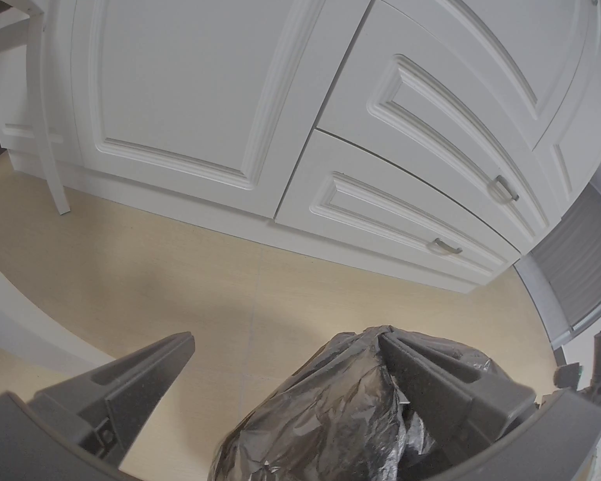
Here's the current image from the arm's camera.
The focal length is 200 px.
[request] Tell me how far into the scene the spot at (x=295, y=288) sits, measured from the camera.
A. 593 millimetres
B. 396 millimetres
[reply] B
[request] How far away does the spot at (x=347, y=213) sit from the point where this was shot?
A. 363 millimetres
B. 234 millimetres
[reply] A
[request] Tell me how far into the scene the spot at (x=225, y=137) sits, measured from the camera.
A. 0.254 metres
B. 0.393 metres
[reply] A
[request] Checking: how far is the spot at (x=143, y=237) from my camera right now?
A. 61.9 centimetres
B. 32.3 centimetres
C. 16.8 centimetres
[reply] B
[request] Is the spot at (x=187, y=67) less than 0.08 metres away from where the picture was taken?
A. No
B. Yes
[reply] A
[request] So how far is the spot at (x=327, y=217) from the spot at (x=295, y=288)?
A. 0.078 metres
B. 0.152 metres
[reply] B
